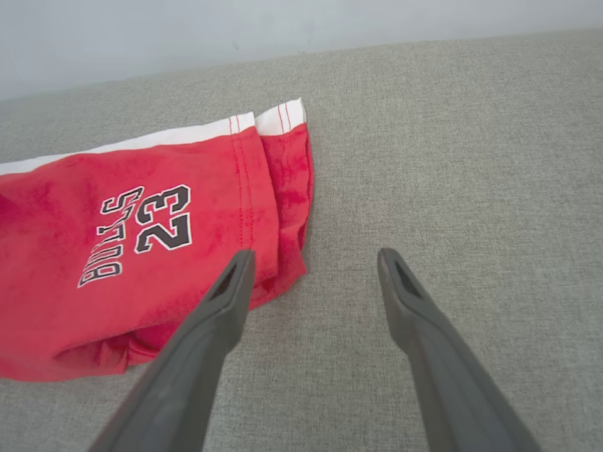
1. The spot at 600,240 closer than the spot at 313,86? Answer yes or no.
Yes.
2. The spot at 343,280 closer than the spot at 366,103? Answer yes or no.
Yes.
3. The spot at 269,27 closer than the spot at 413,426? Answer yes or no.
No.
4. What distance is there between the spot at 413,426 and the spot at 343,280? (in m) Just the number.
0.068
